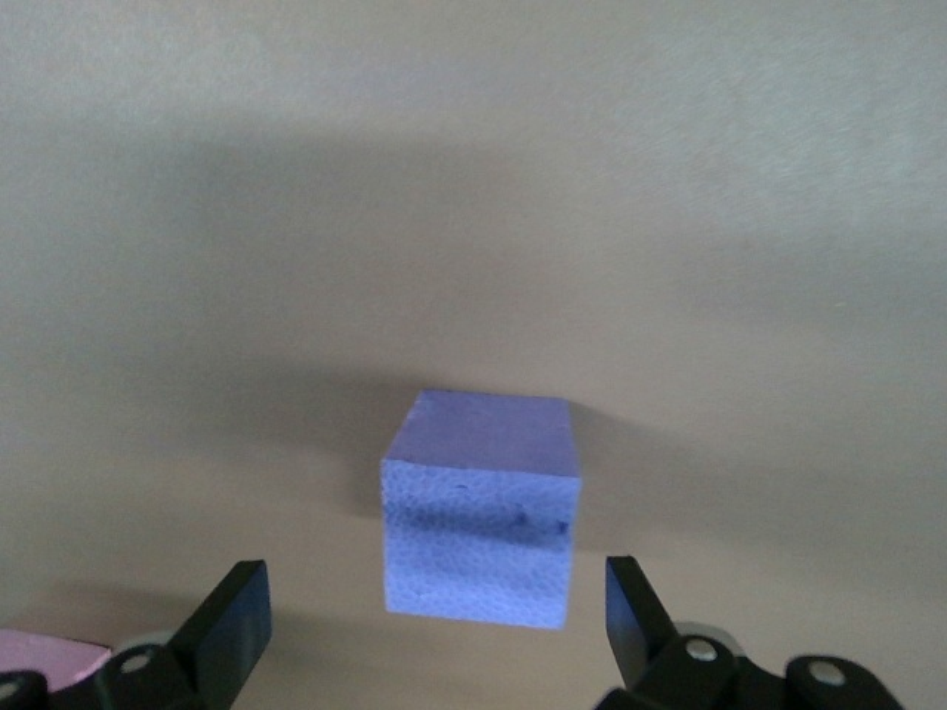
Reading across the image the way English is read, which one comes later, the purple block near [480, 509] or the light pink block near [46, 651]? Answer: the purple block
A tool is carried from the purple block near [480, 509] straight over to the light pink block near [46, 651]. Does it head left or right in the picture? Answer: left
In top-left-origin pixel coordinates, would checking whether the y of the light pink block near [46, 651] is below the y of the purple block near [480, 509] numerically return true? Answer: no
